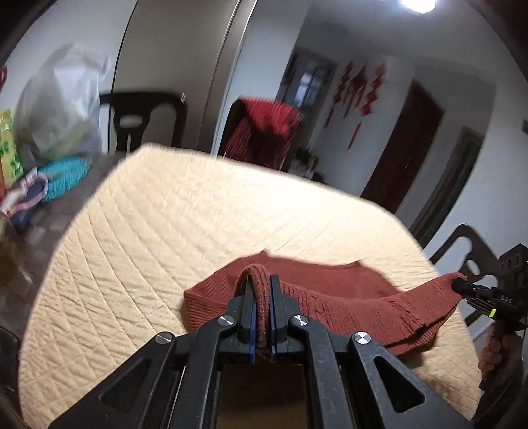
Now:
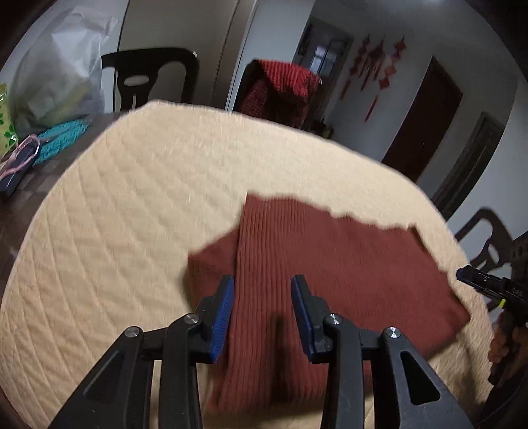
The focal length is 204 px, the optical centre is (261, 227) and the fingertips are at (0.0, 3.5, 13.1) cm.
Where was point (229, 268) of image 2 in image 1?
[214, 302]
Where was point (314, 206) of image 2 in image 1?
[283, 257]
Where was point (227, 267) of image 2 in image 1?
[212, 301]
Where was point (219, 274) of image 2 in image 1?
[206, 305]
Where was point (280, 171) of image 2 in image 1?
[257, 219]
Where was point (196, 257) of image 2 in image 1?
[189, 292]
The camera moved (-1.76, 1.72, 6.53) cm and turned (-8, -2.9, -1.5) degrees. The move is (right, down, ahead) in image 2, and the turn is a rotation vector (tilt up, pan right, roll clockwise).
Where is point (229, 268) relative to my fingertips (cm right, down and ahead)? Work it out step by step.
In image 1: (214, 302)
Lens distortion: small
Corrected for the turn = (214, 302) rotated by (8, 2.9, 1.5) degrees = (225, 269)
Parallax in x = 225 - 229 = -4 px, too small to triangulate
Estimated depth ≈ 15.5 cm
Right of the camera = (x - centre x) × depth / focal length = (229 - 261) × 15.5 / 204 = -2.4 cm
Down from the camera = (y - centre y) × depth / focal length = (268 - 227) × 15.5 / 204 = 3.1 cm
From the fingertips = (right, down, depth) - fingertips = (-2.4, 3.1, 15.5) - (0.0, 3.5, 13.1) = (-2.4, -0.4, 2.4) cm
Between the fingers? no
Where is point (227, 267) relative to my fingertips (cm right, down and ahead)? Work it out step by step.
In image 1: (212, 301)
Lens distortion: small
Corrected for the turn = (212, 301) rotated by (8, 2.9, 1.5) degrees = (223, 268)
Parallax in x = 223 - 227 = -4 px, too small to triangulate
Estimated depth ≈ 15.5 cm
Right of the camera = (x - centre x) × depth / focal length = (227 - 261) × 15.5 / 204 = -2.6 cm
Down from the camera = (y - centre y) × depth / focal length = (267 - 227) × 15.5 / 204 = 3.0 cm
From the fingertips = (right, down, depth) - fingertips = (-2.6, 3.0, 15.5) - (0.0, 3.5, 13.1) = (-2.6, -0.5, 2.4) cm
Between the fingers? no
